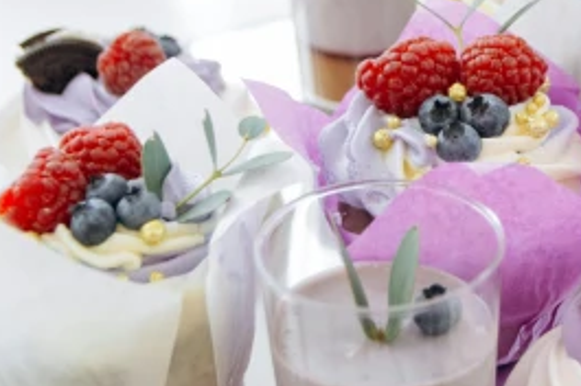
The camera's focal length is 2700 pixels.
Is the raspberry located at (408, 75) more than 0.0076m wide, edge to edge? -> yes
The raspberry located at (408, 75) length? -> 0.027m
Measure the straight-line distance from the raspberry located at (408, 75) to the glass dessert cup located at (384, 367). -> 0.128m
